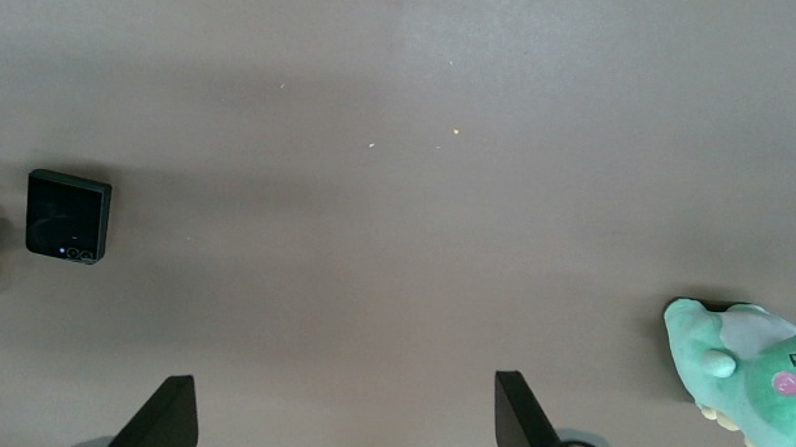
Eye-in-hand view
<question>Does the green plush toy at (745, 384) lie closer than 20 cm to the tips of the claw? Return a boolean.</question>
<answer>False</answer>
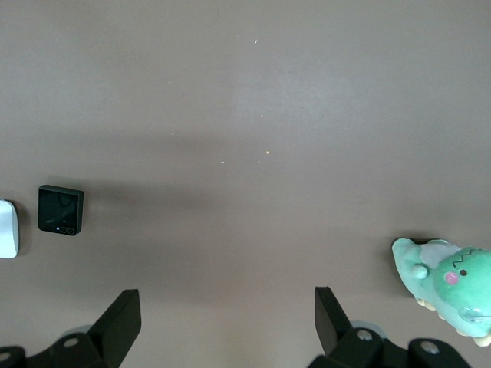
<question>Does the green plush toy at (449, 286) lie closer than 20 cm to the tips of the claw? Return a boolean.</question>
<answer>False</answer>
